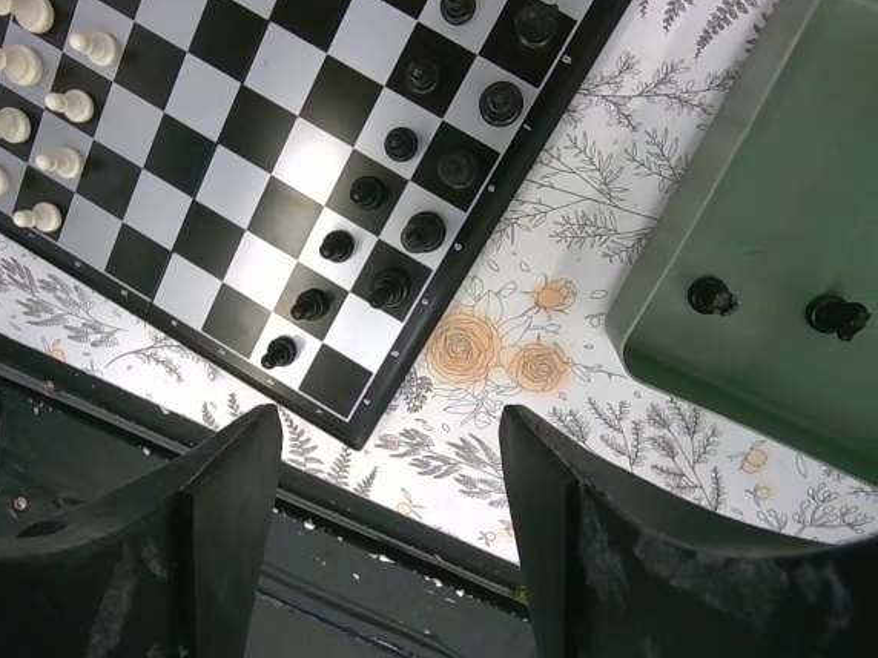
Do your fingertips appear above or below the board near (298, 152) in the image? Below.
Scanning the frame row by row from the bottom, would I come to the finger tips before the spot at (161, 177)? Yep.
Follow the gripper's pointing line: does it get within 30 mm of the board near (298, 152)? Nope.
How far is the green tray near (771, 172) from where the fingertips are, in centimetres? 23.5 cm.
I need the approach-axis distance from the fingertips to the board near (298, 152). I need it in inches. 7.2 in.
